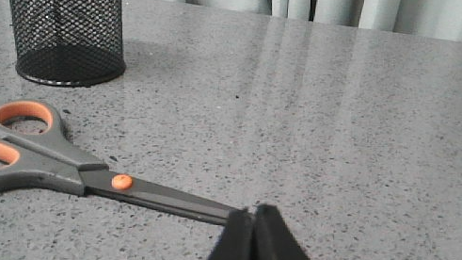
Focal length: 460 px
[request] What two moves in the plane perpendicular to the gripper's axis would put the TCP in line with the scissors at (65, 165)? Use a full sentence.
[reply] It's 10 cm left and 4 cm down in the gripper's frame.
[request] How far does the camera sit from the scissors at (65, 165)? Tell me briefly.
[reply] The scissors at (65, 165) sit 24 cm from the camera.
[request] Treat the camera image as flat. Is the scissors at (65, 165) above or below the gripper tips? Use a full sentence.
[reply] The scissors at (65, 165) appears above the gripper tips in the camera image.
